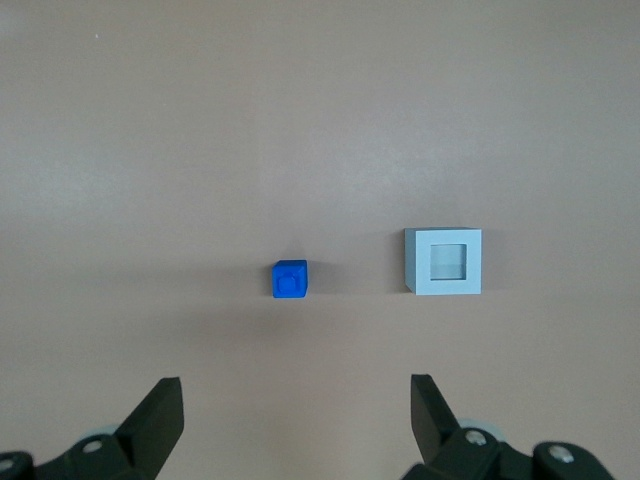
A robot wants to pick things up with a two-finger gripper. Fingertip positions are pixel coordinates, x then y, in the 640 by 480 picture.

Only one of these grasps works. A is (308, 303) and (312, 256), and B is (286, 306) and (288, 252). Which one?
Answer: B

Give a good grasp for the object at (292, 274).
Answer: [[268, 280], [312, 279]]

